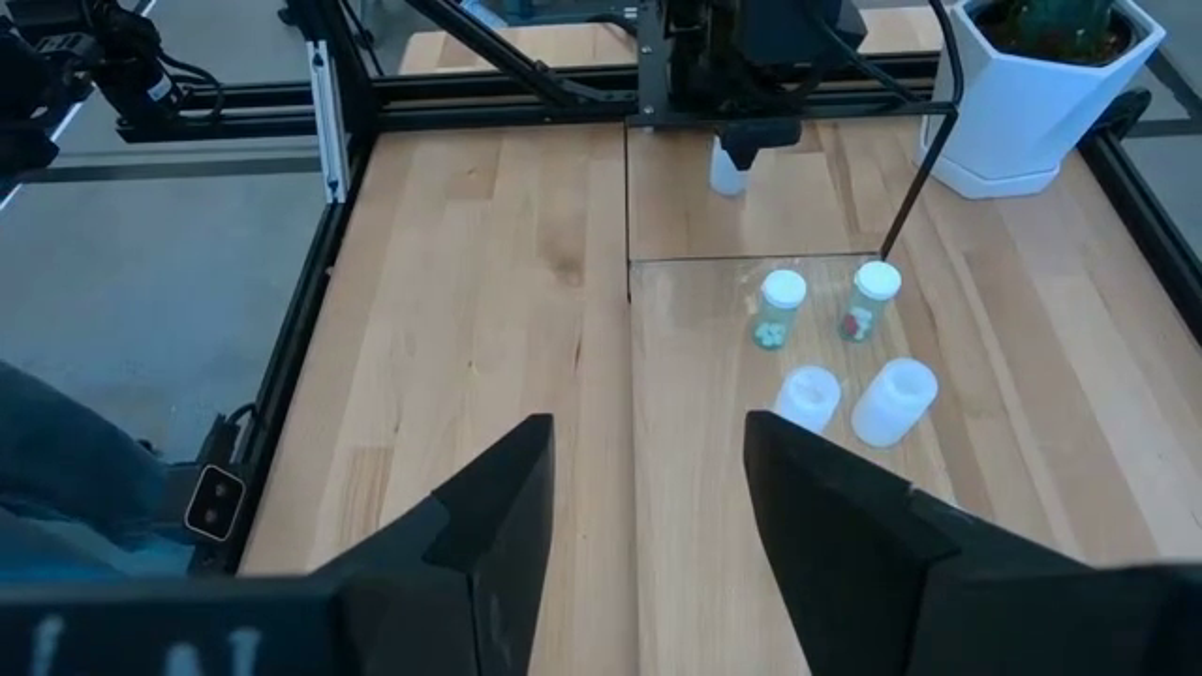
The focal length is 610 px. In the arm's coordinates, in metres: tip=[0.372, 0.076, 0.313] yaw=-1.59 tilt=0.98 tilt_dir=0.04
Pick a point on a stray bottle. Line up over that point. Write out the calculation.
Stray bottle: pixel (878, 278)
Spot straight below the gripper: (665, 660)
Gap right in the picture ≈ 0.149 m
Gap up in the picture ≈ 0.208 m
Picture right, in the arm's axes = (cos(yaw), sin(yaw)) = (cos(-1.59), sin(-1.59)) = (-0.019, -1.000)
Picture up, in the arm's axes = (-sin(yaw), cos(yaw)) = (1.000, -0.019)
Move = gap right × picture right + gap up × picture up = 0.149 × (-0.019, -1.000) + 0.208 × (1.000, -0.019) = (0.205, -0.153) m
New position = tip + move = (0.372, 0.076) + (0.205, -0.153) = (0.577, -0.077) m
Length of the move = √(0.205² + (-0.153)²) = 0.256 m
Already lined up (within 0.02 m)? 0.256 ≥ 0.02, so no
